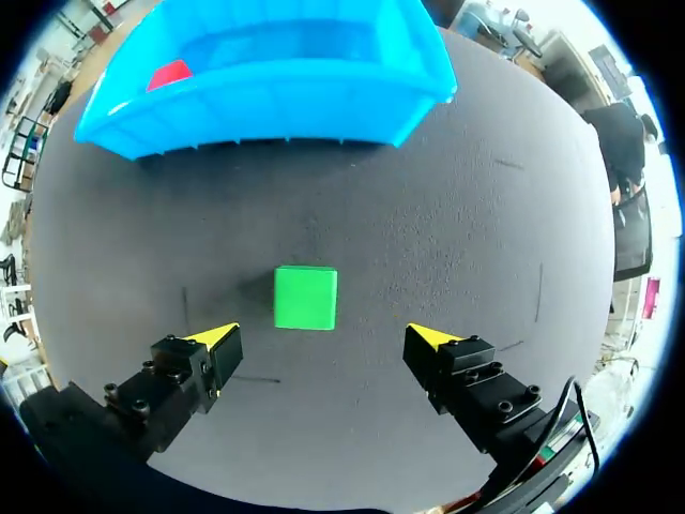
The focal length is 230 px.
### Report the point-to-point distance between the blue plastic box at x=355, y=70 and the small green cube at x=305, y=297. Use cm. Round it. Format: JSON
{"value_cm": 10}

### Tell me how wide the small green cube is. Use cm. Round it. Format: JSON
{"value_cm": 3}

### Nearer to camera: the blue plastic box, or the small green cube? Format: JSON
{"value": "blue plastic box"}

